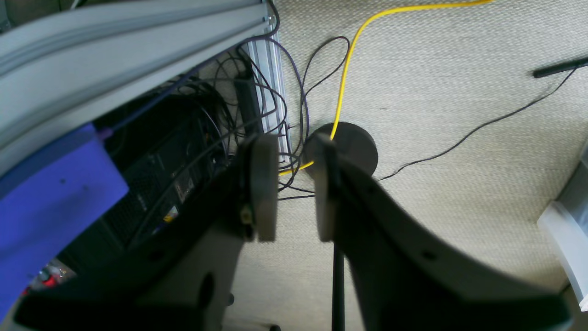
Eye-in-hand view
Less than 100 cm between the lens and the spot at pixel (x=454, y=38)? yes
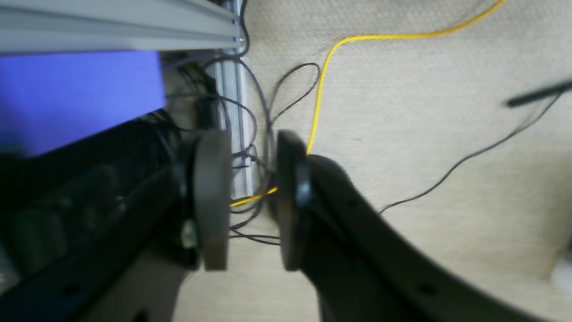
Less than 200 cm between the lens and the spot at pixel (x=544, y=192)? yes
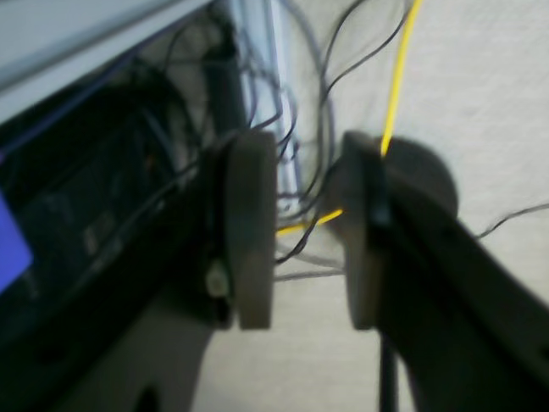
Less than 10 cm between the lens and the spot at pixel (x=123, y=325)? yes
